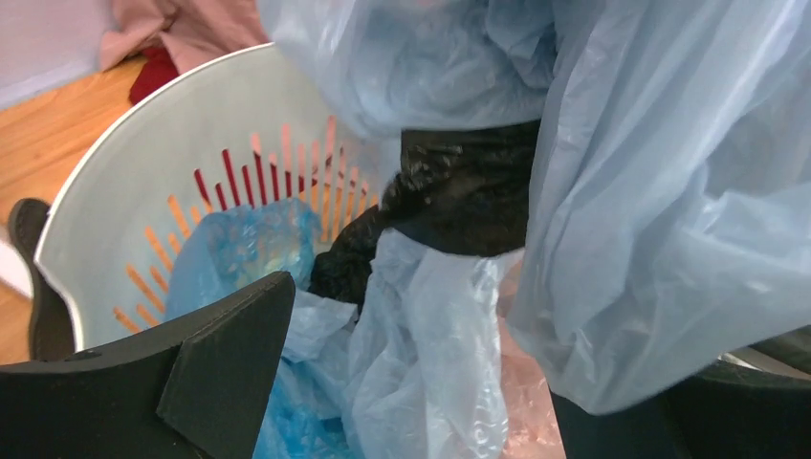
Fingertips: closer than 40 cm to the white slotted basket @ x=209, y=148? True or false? True.
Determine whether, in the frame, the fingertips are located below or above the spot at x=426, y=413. Above.
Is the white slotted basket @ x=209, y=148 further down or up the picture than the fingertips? Up.
